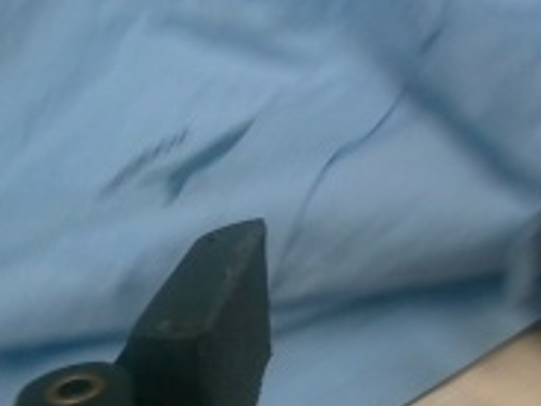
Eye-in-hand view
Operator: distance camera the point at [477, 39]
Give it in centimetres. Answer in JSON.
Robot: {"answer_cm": 18.5}
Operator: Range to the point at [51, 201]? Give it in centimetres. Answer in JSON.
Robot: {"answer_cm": 19.6}
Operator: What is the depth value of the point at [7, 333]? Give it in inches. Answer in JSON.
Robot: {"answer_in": 6.9}
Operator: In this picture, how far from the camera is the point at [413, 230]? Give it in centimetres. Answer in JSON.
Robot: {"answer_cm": 16.4}
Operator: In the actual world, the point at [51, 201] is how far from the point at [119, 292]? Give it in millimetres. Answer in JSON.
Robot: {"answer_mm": 40}
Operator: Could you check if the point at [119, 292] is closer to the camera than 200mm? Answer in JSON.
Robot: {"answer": true}
